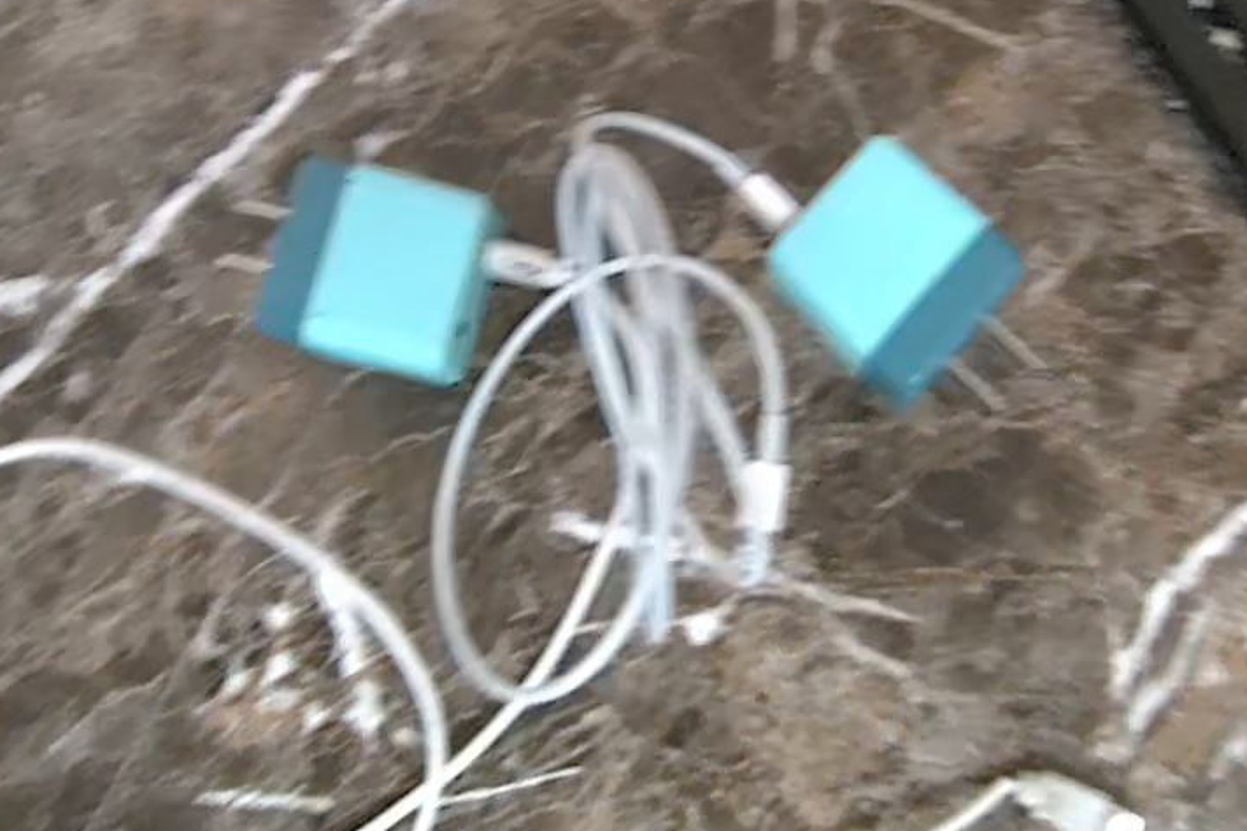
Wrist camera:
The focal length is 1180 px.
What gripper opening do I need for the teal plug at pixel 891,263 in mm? 46 mm
